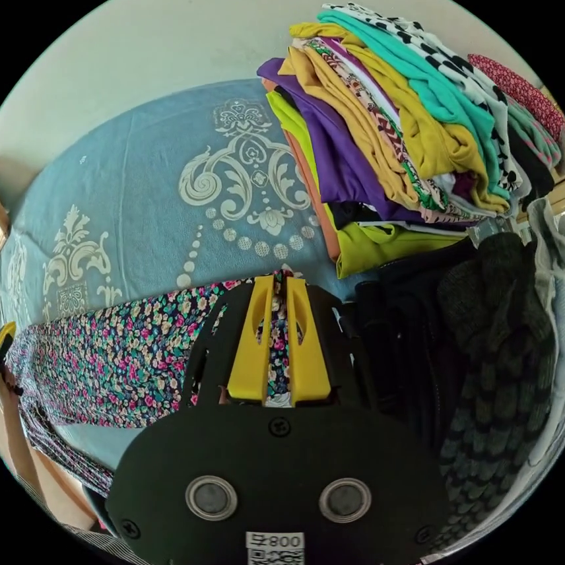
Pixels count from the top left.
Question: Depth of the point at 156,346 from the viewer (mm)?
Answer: 238 millimetres

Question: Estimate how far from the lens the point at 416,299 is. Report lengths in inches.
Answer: 5.1 inches

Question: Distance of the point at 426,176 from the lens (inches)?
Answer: 4.4 inches

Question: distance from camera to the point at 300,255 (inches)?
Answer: 11.2 inches

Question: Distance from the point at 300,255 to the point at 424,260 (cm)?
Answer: 17.5 centimetres

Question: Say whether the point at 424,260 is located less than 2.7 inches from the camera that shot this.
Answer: no

